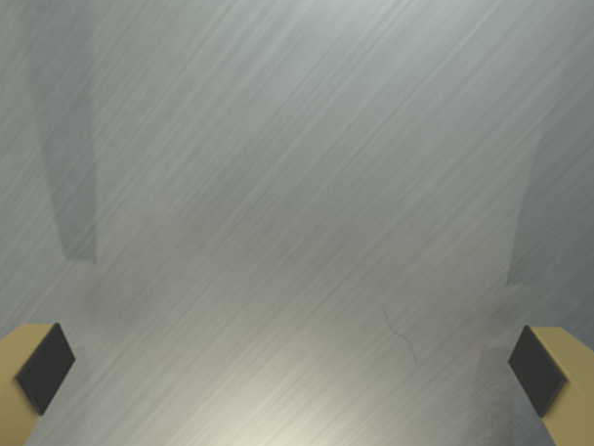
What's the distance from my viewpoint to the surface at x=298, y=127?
4 inches
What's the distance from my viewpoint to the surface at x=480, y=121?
4 inches
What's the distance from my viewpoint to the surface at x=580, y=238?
4 inches
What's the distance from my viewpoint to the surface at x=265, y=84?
4 inches
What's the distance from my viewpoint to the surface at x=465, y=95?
4 inches
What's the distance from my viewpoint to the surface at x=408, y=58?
4 inches
